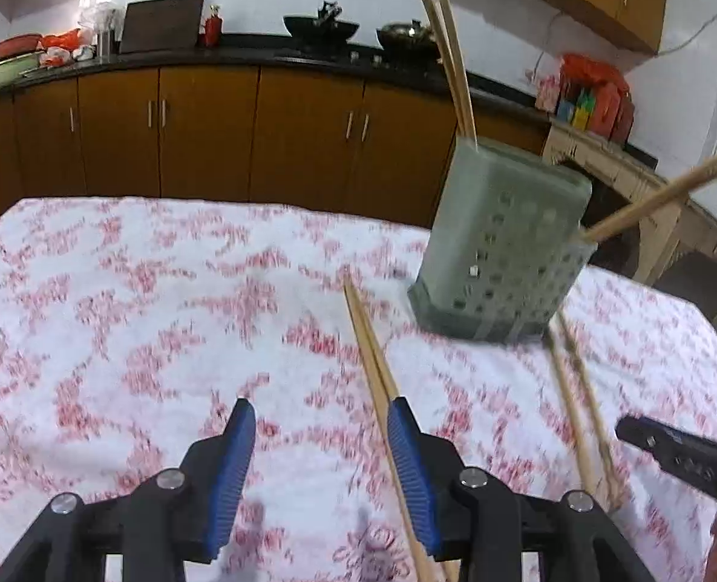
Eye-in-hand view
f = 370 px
Operator: Which is the more faraway one, the floral tablecloth at <112, 347> or the grey-green perforated holder at <500, 250>?
Robot: grey-green perforated holder
Operator: Give the depth of pixel <447, 102> relative to the camera. In m, please. Round it. Number only.
Robot: 1.26
Operator: Say the depth of pixel <237, 261>. In m, please. Round it. Number only.
Robot: 0.31
Operator: Does pixel <492, 64> sit beyond the 0.67 meters mark from the camera? Return a boolean.
Robot: True
Operator: Checking: how far is pixel <484, 490> from my camera right now? In m, please. Round it. Number only.
Robot: 0.07
Operator: From where this photo was taken, how far away is pixel <145, 435>? In m, please. Round it. Number only.
Robot: 0.17
Operator: How much farther into the scene does pixel <279, 195> lie than pixel <310, 338>? In m, please. Round it. Number only.
Robot: 1.18
